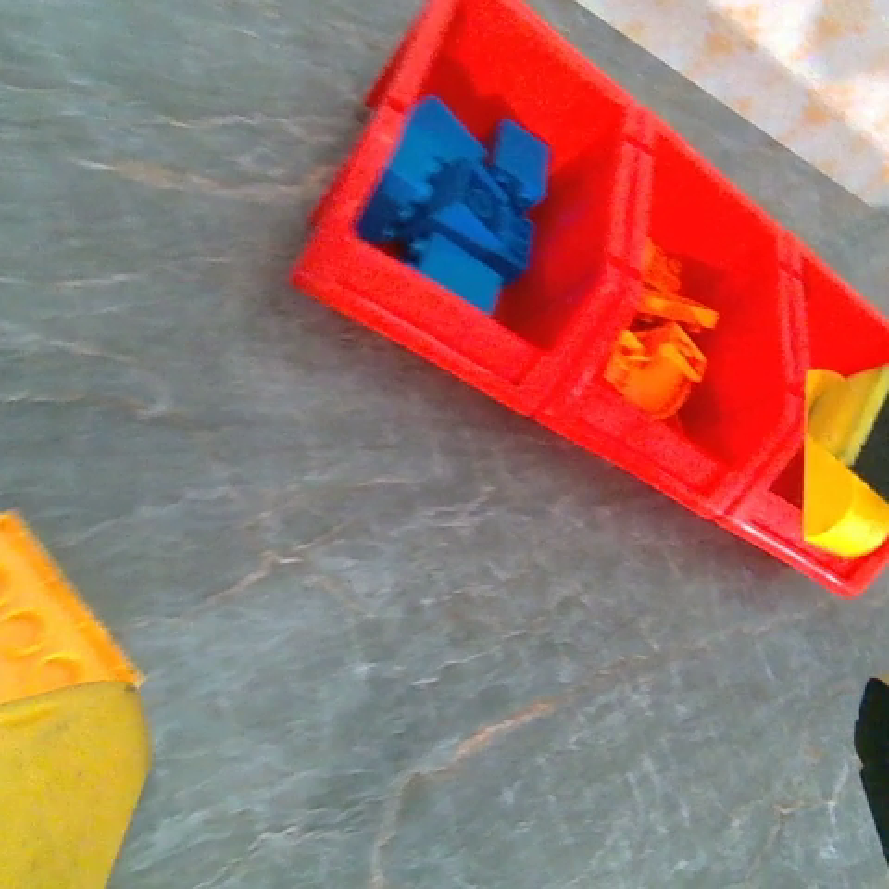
What's the forward offset of the flat yellow-orange brick @ (15, 613) from the fingertips along the tool axis? Use a full sentence. -> Along the tool axis, the flat yellow-orange brick @ (15, 613) sits beyond the tool tip by 9.2 cm.
Find the left/right offset of the flat yellow-orange brick @ (15, 613) relative to the tips of the gripper. Use a full sentence. -> The lateral shift required before the jaws line up with the flat yellow-orange brick @ (15, 613) is 13.6 cm left.
